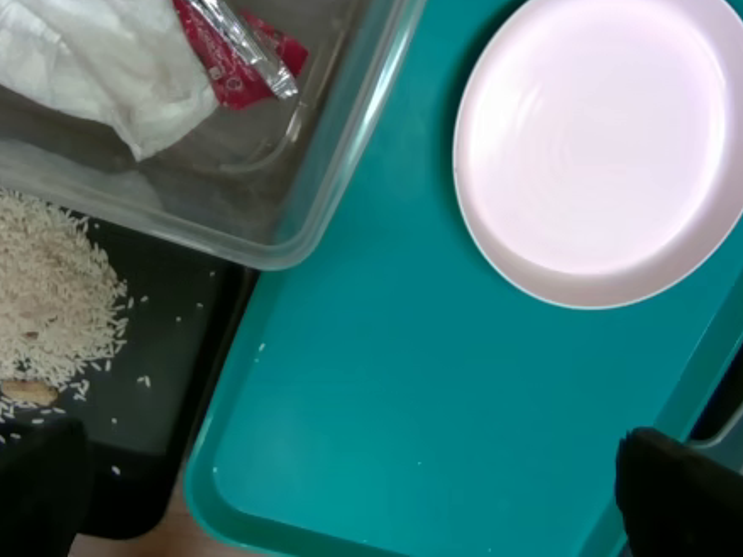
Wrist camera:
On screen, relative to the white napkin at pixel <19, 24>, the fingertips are lower.
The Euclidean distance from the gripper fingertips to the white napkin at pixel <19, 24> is 23.9 centimetres.
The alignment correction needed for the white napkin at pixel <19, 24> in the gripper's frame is 14.5 centimetres to the left and 5.8 centimetres up.
